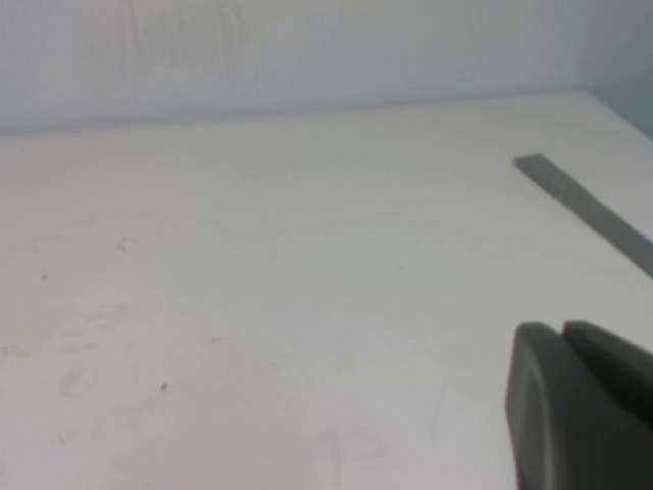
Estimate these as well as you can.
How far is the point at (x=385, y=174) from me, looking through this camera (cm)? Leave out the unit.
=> 61.1
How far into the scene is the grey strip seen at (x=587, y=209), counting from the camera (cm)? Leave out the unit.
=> 53.0
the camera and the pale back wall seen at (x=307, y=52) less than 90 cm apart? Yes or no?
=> yes
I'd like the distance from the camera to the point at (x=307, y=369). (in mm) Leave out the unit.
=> 386
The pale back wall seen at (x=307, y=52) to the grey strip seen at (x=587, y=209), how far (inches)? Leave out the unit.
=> 13.1
